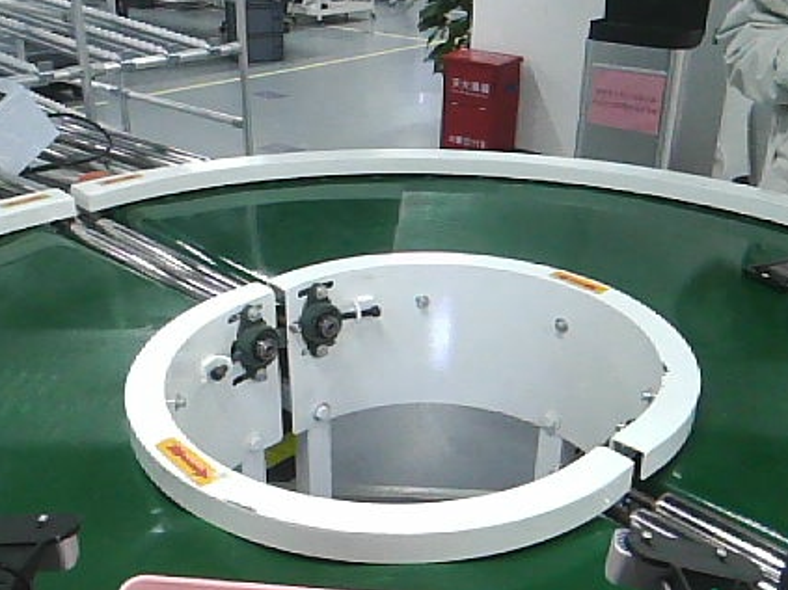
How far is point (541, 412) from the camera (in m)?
1.296
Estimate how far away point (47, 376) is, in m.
1.071
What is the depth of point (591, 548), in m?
0.798
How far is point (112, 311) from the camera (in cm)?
123.9
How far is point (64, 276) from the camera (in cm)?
133.9
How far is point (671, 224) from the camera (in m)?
1.628
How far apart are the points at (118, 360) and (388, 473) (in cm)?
122.2
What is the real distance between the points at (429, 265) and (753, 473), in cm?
54.3
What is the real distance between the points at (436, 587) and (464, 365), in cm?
62.1
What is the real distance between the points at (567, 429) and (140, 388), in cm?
60.5
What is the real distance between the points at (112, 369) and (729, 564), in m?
0.778
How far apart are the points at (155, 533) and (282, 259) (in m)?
0.681
